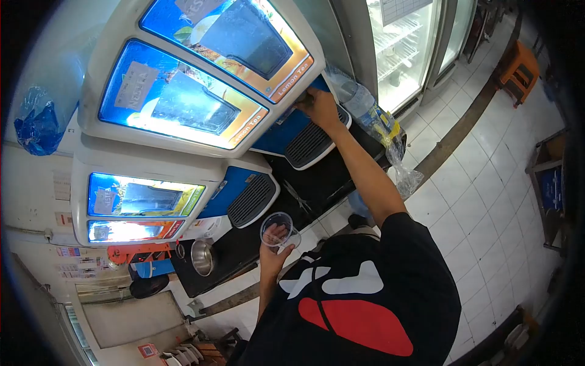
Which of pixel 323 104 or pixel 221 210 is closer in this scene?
pixel 323 104

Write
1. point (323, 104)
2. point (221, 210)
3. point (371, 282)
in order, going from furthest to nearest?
point (221, 210) → point (323, 104) → point (371, 282)

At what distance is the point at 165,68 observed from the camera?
146 mm

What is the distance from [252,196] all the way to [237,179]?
0.302 ft

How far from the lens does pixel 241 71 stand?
8.58 inches

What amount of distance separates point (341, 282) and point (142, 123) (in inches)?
16.79

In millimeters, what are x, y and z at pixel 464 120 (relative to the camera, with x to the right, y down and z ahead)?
(1490, -515, 1007)

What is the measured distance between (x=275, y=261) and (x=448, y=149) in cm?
152.3

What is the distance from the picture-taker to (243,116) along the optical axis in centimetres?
29.5

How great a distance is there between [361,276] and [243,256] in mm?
664

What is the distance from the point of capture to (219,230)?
2.843ft

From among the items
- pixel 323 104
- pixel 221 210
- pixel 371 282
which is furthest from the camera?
pixel 221 210

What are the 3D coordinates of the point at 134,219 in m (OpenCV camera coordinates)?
(-0.321, 0.079, 0.285)

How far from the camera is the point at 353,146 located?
1.254ft

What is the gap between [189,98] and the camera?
0.203 meters

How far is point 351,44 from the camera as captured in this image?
0.391m

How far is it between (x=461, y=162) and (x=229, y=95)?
64.84 inches

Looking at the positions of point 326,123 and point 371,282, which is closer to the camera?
point 371,282

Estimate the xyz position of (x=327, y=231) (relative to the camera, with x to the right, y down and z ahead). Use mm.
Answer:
(298, 393, 1410)

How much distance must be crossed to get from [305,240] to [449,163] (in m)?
1.332

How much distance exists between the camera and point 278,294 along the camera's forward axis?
369mm

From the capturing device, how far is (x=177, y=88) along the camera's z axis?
17.9cm
